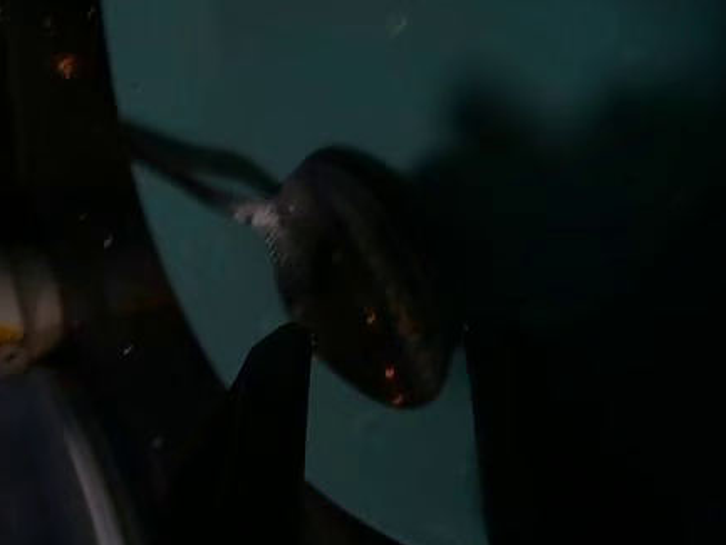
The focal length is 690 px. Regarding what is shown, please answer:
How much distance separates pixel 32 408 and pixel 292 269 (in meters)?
0.288

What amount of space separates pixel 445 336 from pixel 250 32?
8.8 cm

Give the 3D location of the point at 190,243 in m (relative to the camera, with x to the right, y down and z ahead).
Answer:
(-0.048, -0.008, 0.186)

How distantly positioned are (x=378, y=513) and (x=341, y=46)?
9.3cm

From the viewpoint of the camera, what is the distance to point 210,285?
18.1 cm

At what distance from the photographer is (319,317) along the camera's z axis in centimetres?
13.0

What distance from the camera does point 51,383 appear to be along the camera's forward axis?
14.76 inches

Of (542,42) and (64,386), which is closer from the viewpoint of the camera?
(542,42)

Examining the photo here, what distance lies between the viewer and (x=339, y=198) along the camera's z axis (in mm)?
123

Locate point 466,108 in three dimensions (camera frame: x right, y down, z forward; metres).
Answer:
(0.017, -0.027, 0.111)

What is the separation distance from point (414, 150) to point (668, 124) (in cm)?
4.3

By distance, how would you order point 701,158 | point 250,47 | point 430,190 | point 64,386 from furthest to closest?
point 64,386
point 250,47
point 430,190
point 701,158

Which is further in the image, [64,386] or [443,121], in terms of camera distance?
[64,386]

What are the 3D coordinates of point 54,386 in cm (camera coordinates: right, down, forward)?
(-17.2, 6.3, 37.4)

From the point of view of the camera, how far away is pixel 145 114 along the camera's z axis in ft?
0.601

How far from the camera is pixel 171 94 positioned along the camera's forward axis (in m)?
0.177

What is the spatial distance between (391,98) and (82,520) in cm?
29.9

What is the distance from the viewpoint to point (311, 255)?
131mm

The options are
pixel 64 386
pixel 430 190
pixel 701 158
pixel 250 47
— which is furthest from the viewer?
pixel 64 386

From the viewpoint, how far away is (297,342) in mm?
107

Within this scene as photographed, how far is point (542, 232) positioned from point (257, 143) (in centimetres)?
8.1

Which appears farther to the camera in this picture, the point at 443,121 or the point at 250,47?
the point at 250,47

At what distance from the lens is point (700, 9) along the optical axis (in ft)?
0.277
